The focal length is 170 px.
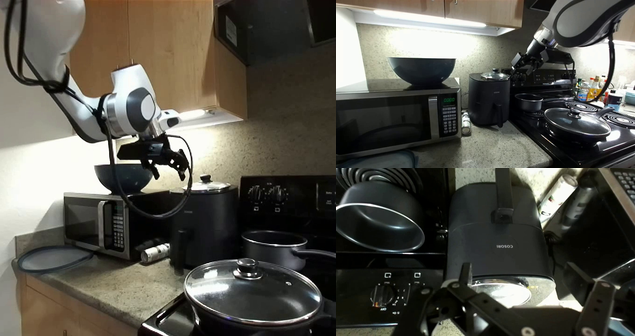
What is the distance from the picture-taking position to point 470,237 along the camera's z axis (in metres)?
0.38

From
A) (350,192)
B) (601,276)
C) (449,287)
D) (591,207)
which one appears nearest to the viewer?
(449,287)

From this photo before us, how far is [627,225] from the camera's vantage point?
335mm

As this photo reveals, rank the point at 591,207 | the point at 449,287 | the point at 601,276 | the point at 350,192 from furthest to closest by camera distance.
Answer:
the point at 591,207 → the point at 601,276 → the point at 350,192 → the point at 449,287

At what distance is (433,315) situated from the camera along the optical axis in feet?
0.37

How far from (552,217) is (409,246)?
0.47 m

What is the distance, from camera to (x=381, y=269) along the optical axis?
0.45 m

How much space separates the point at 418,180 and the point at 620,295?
1.402 ft

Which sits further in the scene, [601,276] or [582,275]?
[601,276]

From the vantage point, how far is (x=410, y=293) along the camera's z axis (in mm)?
439

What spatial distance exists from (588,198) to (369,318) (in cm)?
63.1

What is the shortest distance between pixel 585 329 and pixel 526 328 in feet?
0.08

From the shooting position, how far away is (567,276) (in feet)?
0.51

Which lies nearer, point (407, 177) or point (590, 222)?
point (407, 177)

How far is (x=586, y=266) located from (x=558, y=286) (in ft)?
0.41

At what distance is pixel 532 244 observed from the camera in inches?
15.04

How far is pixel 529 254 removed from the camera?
0.37m

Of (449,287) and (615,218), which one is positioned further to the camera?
(615,218)

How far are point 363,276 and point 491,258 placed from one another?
13.22 inches

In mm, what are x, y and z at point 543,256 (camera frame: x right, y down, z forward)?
(126, 7, 383)

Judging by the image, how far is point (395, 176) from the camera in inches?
15.02

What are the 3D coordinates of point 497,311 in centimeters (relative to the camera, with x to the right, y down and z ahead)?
(0.5, 2.9, 8.4)

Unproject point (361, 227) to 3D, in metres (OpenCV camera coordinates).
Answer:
(-0.327, -0.066, 0.448)
